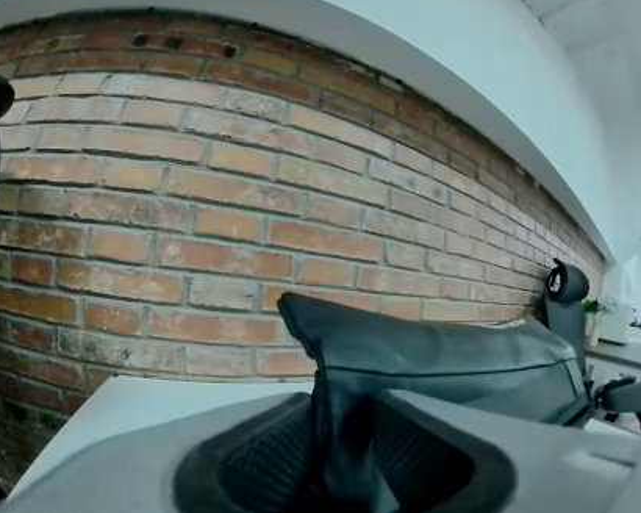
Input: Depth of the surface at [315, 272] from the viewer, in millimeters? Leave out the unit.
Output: 430
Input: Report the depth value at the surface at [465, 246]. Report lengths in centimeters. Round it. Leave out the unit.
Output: 57
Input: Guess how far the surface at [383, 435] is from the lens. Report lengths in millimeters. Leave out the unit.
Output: 81
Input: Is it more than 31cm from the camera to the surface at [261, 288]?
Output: yep
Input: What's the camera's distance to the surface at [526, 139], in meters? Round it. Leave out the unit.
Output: 0.50
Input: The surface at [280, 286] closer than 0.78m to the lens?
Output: yep
